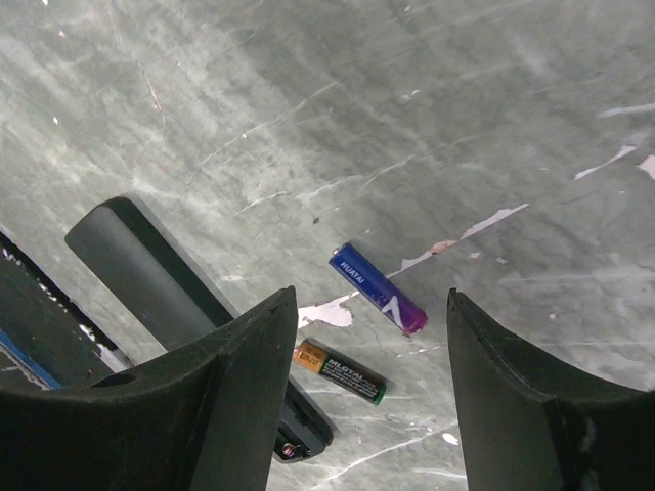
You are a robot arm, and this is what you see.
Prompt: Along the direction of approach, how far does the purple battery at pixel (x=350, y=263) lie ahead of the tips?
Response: 16 millimeters

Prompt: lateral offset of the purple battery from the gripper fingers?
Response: left by 7 millimeters

